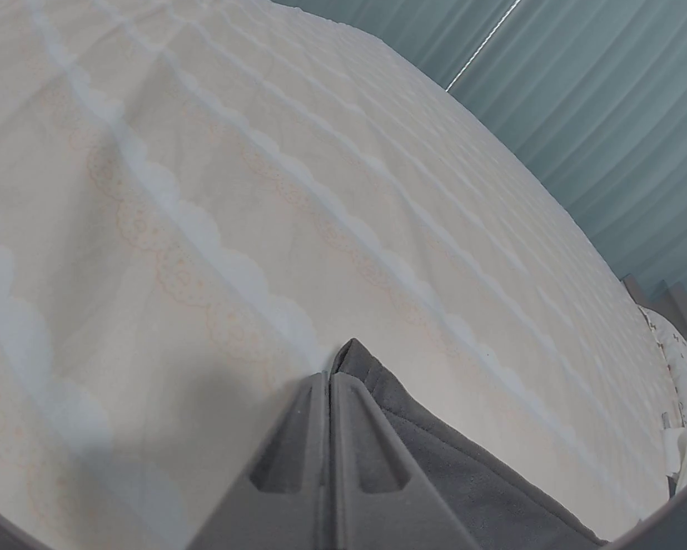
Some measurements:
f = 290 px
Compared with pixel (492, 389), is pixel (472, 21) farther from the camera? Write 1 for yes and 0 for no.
1
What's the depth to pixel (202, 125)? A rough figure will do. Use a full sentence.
The range from the camera to pixel (202, 125) is 14cm.
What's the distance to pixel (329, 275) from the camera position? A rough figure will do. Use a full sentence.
The distance from the camera to pixel (329, 275) is 14cm.
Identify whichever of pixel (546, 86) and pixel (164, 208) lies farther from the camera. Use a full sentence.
Of pixel (546, 86) and pixel (164, 208), the more remote from the camera is pixel (546, 86).
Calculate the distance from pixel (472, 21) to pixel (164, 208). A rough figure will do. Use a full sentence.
The Euclidean distance from pixel (472, 21) to pixel (164, 208) measures 139cm.
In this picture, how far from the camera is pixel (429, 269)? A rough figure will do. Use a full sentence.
The photo places pixel (429, 269) at a depth of 19cm.
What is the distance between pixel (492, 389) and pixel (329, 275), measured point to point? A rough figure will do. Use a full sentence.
The actual distance between pixel (492, 389) and pixel (329, 275) is close to 12cm.
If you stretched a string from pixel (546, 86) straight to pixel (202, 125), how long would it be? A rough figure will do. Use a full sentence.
The 3D distance between pixel (546, 86) and pixel (202, 125) comes to 136cm.
